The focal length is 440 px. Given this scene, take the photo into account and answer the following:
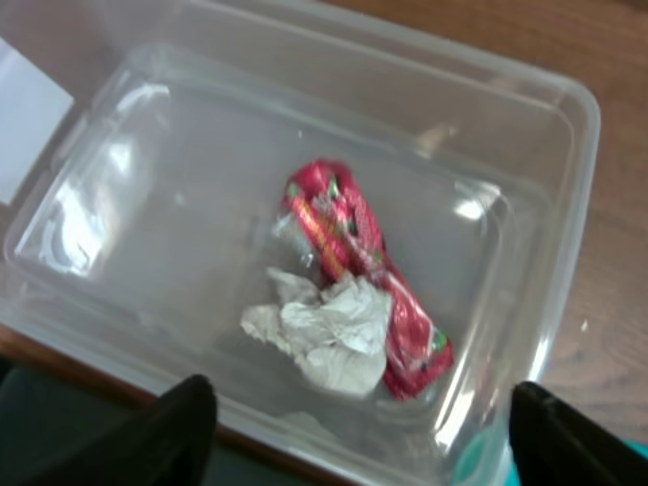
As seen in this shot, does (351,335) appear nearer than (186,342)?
Yes

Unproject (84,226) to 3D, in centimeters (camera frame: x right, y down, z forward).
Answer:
(-16.4, -1.2, 31.6)

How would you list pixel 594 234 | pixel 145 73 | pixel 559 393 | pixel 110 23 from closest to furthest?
pixel 559 393, pixel 594 234, pixel 110 23, pixel 145 73

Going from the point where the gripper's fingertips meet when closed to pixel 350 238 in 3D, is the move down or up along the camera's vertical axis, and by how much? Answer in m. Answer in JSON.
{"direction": "up", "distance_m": 0.036}

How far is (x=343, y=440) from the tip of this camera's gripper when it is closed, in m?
0.18

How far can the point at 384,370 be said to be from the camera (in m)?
0.23

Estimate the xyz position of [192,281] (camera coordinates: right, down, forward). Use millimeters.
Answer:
(-85, 25, 294)

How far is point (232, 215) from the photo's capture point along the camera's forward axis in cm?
30.3

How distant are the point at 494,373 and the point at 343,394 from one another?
89 mm

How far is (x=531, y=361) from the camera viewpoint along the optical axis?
15.7 centimetres

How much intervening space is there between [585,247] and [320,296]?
0.17 meters

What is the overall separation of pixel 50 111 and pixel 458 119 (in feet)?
0.87

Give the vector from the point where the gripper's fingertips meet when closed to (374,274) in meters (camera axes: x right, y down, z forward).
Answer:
(0.019, -0.017, 0.134)

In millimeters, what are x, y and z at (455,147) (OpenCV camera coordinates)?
(84, -61, 274)

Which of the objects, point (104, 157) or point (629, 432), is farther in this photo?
point (104, 157)

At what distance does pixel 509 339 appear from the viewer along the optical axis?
25.2 cm

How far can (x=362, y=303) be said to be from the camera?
221 millimetres

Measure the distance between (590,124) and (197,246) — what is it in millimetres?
238

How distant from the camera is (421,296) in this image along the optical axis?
0.27m

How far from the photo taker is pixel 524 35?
309 millimetres

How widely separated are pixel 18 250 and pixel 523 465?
34.0cm

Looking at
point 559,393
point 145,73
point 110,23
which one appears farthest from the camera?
point 145,73

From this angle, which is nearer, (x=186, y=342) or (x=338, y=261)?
(x=338, y=261)

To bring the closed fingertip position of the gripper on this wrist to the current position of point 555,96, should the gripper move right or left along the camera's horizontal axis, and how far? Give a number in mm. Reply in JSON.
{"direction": "right", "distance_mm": 96}

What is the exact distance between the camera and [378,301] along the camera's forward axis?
224 millimetres

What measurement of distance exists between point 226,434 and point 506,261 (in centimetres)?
19.7

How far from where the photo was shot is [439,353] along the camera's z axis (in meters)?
0.24
